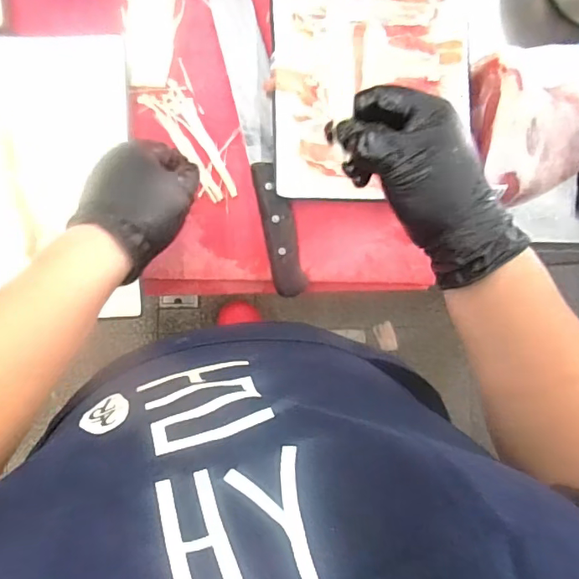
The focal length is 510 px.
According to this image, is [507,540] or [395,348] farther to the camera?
[395,348]

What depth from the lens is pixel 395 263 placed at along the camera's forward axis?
529 millimetres

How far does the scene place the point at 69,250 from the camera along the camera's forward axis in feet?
1.03

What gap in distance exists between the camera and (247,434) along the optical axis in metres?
0.28

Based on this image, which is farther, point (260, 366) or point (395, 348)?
point (395, 348)

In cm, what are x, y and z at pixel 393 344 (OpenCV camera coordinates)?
(27.1, 14.6, 136.7)

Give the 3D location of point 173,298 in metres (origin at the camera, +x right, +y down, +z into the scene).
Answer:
(-0.289, 0.023, 1.257)

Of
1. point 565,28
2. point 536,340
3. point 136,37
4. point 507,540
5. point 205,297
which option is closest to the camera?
point 507,540

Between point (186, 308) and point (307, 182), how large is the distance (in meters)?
0.84

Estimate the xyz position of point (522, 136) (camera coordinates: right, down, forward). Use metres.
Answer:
(0.231, -0.152, 0.523)

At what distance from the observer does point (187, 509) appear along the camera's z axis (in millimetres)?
245

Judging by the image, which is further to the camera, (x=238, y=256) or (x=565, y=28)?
(x=565, y=28)

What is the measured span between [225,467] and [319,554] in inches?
2.63

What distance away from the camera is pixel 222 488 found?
0.836 ft

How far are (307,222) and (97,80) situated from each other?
0.792 ft

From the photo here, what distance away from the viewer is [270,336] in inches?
16.25

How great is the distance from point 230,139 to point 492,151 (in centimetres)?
26.2

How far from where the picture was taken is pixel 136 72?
48.0cm

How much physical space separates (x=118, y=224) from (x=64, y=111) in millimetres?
211

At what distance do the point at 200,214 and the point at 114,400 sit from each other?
0.741 ft

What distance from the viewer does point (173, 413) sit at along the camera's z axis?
29.5 cm

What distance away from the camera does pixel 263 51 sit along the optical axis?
19.69 inches

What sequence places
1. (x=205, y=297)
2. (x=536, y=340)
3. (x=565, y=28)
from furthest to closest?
(x=205, y=297)
(x=565, y=28)
(x=536, y=340)
